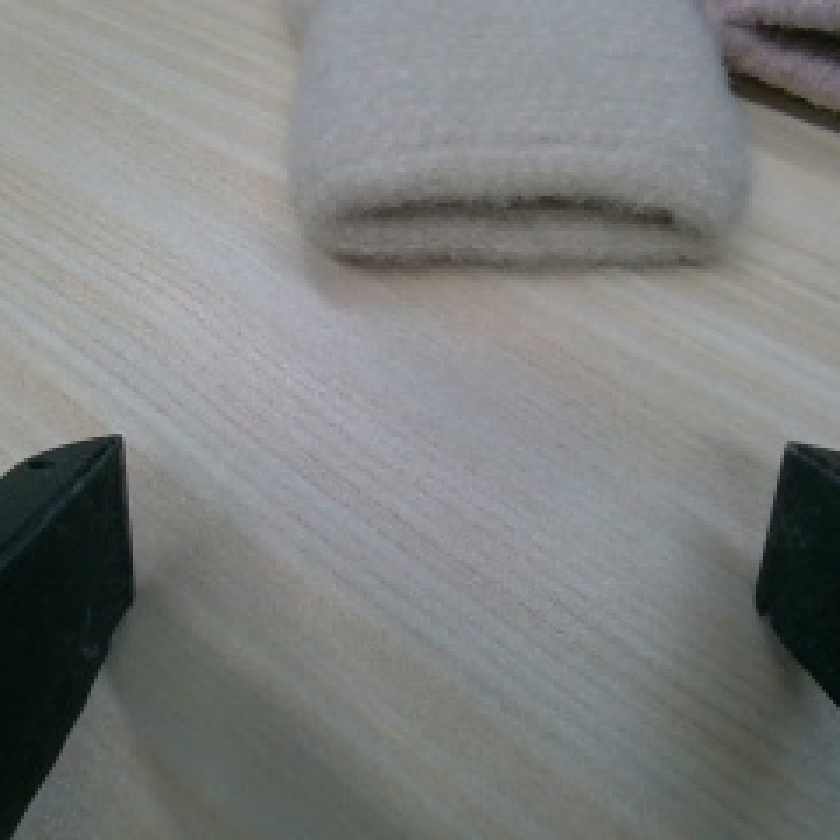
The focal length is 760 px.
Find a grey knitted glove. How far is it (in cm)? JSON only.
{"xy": [516, 127], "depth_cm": 11.3}
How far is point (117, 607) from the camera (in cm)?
9.4
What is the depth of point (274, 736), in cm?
9.2
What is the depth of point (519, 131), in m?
0.113
